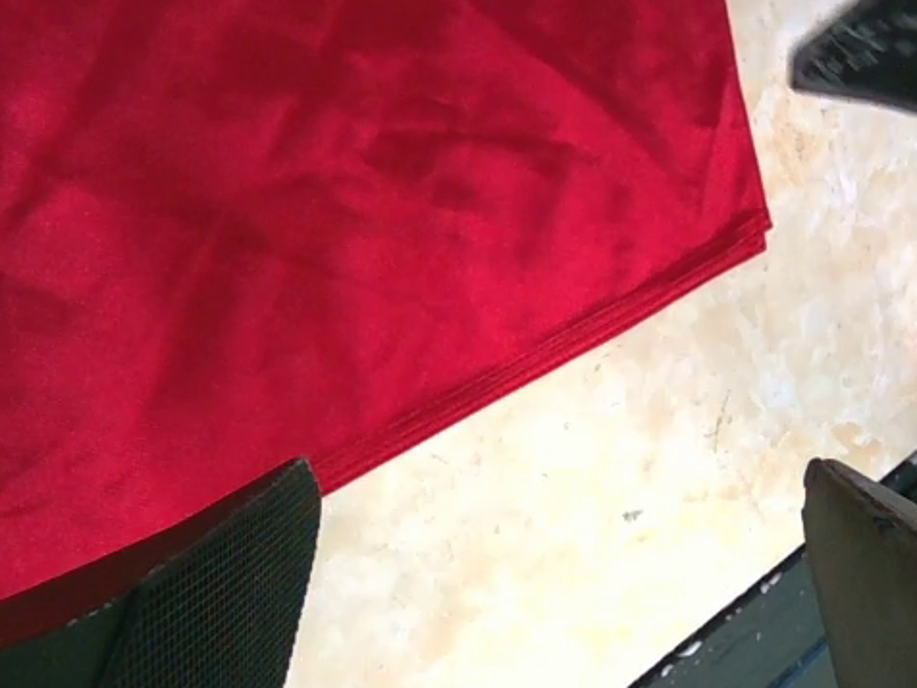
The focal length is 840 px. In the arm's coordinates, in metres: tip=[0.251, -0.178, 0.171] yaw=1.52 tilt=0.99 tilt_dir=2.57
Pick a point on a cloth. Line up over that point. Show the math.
Cloth: pixel (209, 182)
Spot straight below the gripper: (273, 408)
Gap right in the image ≈ -0.021 m
Gap up in the image ≈ 0.072 m
Image right, in the arm's axes = (cos(yaw), sin(yaw)) = (cos(1.52), sin(1.52)) = (0.051, 0.999)
Image up, in the arm's axes = (-sin(yaw), cos(yaw)) = (-0.999, 0.051)
Move = gap right · image right + gap up · image up = -0.021 · (0.051, 0.999) + 0.072 · (-0.999, 0.051) = (-0.073, -0.017) m
New position = tip + move = (0.251, -0.178) + (-0.073, -0.017) = (0.178, -0.195) m
Distance to move = √((-0.073)² + (-0.017)²) = 0.075 m
Lined up before the move (within 0.02 m)? 0.075 ≥ 0.02, so no
